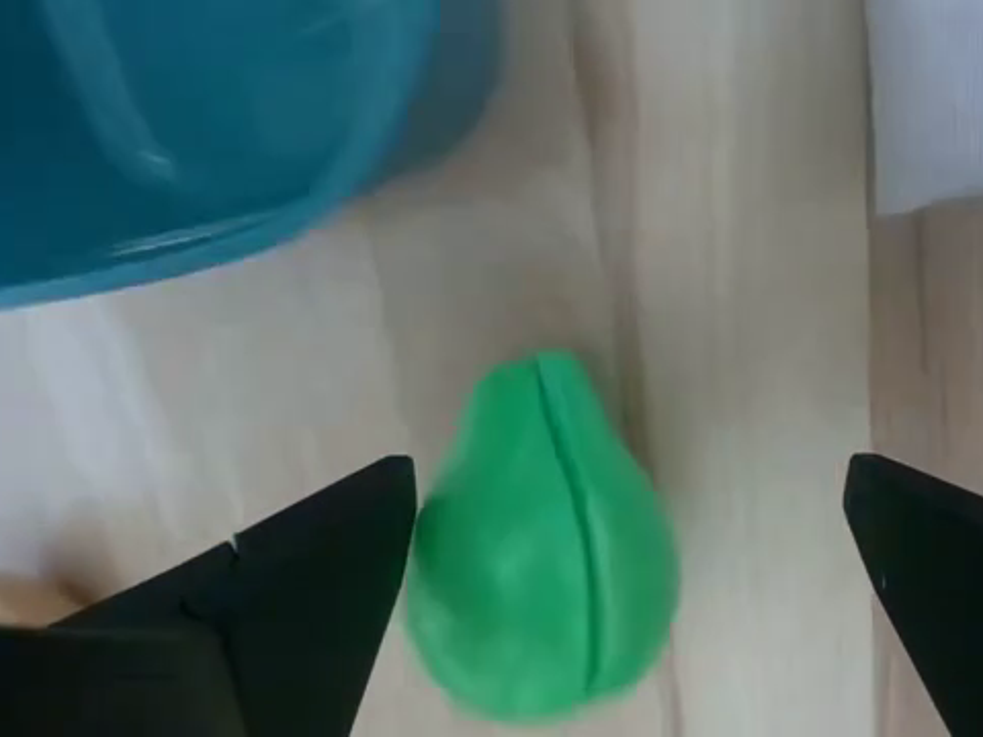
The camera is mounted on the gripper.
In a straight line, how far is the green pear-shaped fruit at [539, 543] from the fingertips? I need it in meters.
around 0.018 m

